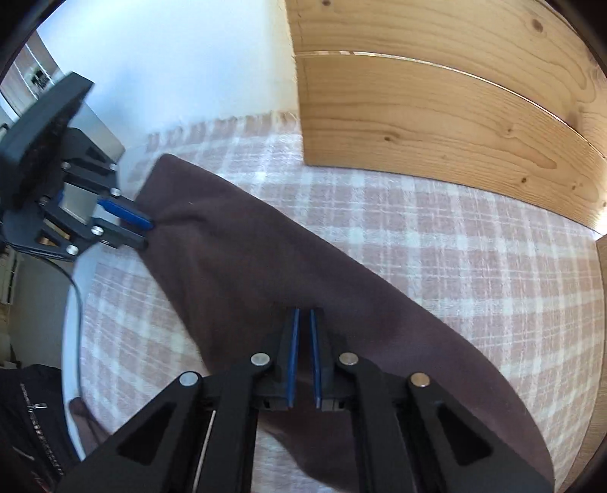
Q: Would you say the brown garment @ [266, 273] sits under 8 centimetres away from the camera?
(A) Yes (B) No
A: (B) No
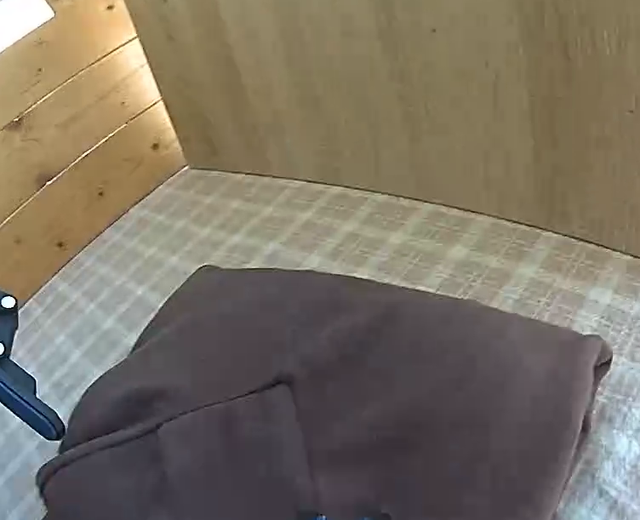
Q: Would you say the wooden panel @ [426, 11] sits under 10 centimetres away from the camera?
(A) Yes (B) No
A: (B) No
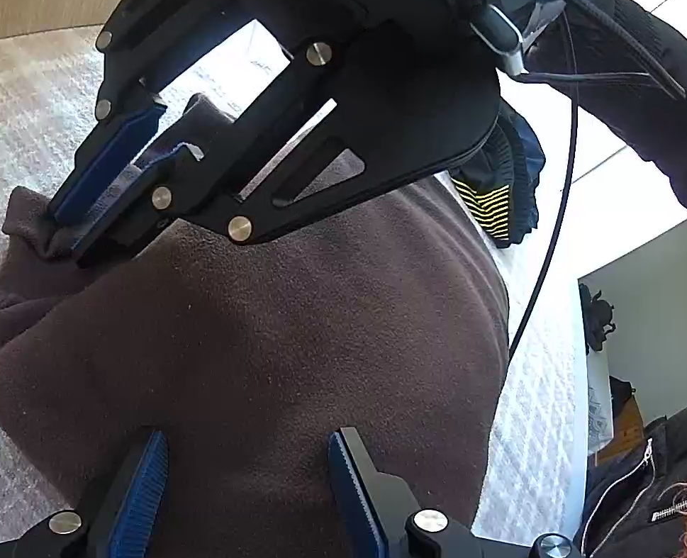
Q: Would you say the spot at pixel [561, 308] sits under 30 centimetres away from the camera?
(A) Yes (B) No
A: (B) No
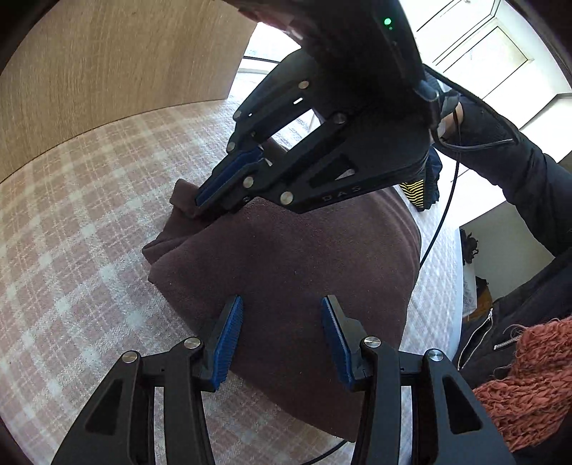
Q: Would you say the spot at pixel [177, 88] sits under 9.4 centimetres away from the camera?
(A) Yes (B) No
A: (B) No
